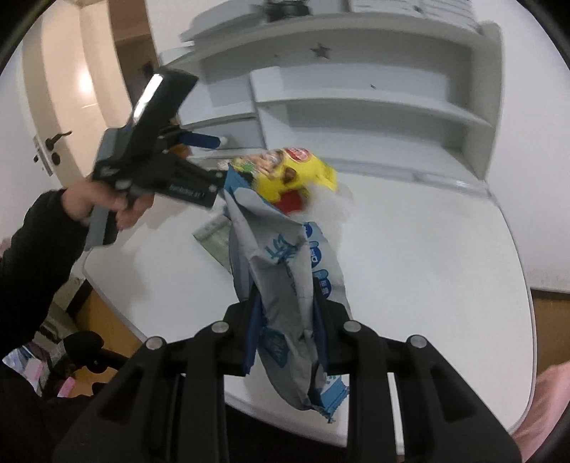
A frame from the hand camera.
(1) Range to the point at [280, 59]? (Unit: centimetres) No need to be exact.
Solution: roughly 41 centimetres
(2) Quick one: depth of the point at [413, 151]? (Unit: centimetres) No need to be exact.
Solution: roughly 41 centimetres
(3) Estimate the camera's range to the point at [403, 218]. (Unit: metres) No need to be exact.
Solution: roughly 0.28 metres
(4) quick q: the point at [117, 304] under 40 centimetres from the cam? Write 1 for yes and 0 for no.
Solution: 1
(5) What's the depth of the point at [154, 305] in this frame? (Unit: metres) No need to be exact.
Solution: roughly 0.24 metres
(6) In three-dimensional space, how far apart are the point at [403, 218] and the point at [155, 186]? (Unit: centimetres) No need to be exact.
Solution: roughly 30 centimetres
